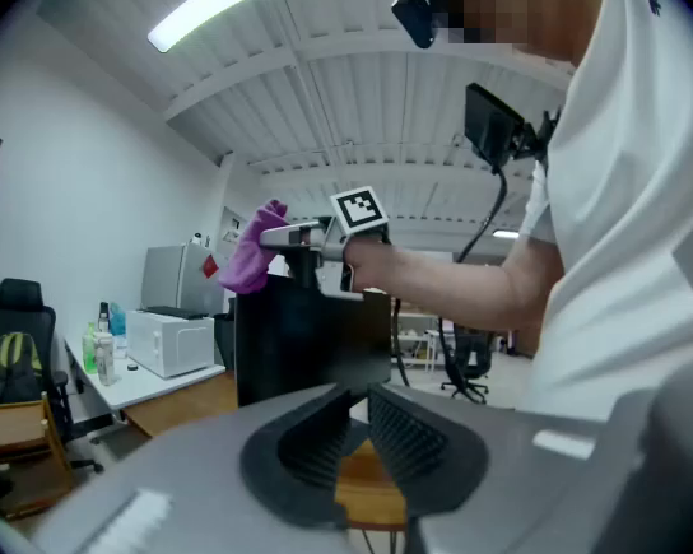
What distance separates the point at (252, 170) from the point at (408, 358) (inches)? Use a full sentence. The point at (408, 358) lies at a distance from the point at (252, 170) of about 143.3 in.
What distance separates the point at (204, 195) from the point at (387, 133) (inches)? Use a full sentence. The point at (387, 133) lies at a distance from the point at (204, 195) of about 78.4 in.
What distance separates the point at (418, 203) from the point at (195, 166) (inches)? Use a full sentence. The point at (195, 166) lies at a distance from the point at (418, 203) of about 119.1 in.
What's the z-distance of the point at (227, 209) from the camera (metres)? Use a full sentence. The point at (227, 209) appears at a camera distance of 1.871 m.
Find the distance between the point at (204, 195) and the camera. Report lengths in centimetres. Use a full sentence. Along the camera's viewing axis, the point at (204, 195) is 173.1 cm out.
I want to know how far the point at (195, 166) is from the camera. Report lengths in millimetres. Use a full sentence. Relative to the camera, the point at (195, 166) sits at a depth of 1554 mm.
